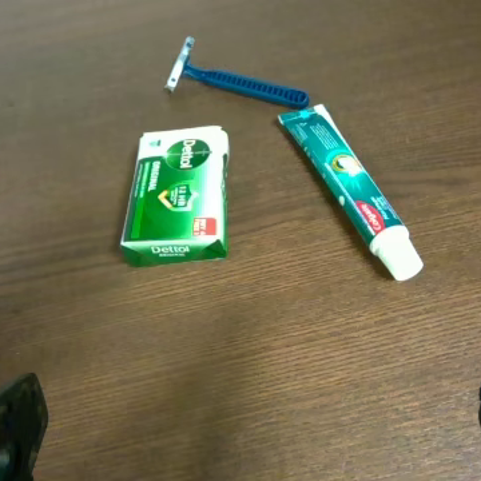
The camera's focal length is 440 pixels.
Input: Does the toothpaste tube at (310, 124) sit sideways between the green packet at (177, 205) and the image's left edge?
Output: no
Input: Turn the picture a quarter turn counterclockwise: would the green packet at (177, 205) be above or below the toothpaste tube?
Output: below
Input: If you slide a sheet of paper down over the printed photo from its top edge, which of the toothpaste tube or the green packet at (177, 205) gets hidden first?
Output: the toothpaste tube
